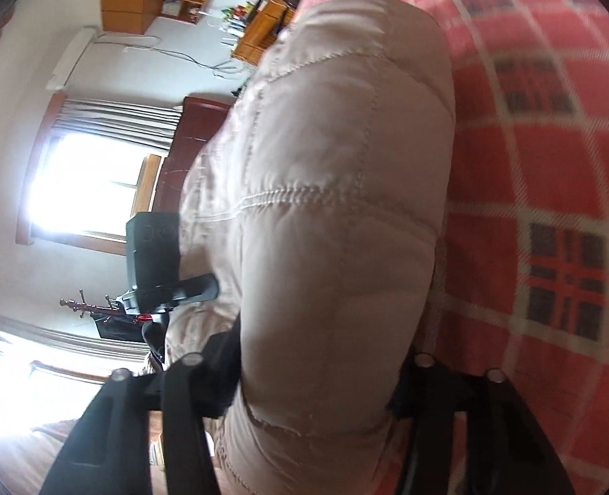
Can you estimate how far the spot at pixel column 513, row 277 is from the spot at pixel column 359, row 161? Use mm. -> 92 mm
Under 30 mm from the camera, the spot at pixel column 356, row 189? (yes/no) -> no
From the camera, how far is the spot at pixel column 428, row 208? Use mm. -> 77 mm
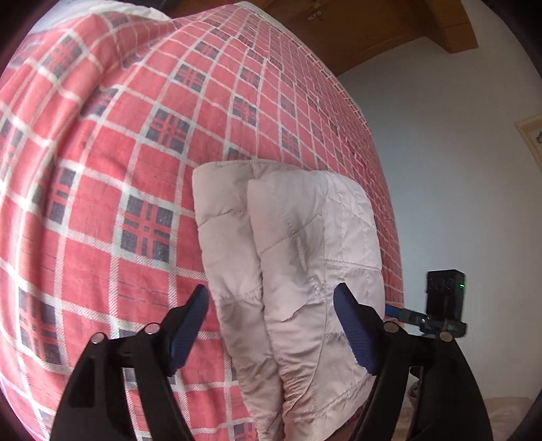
Can you estimate how far the red plaid blanket at column 119, row 170 is from the spot at pixel column 421, row 91? Use mm. -> 2169 mm
Under 63 mm from the camera, the red plaid blanket at column 119, row 170? (yes/no) -> no
From the camera, how far is the spot at pixel column 394, row 138? Use mm. -> 1326 mm
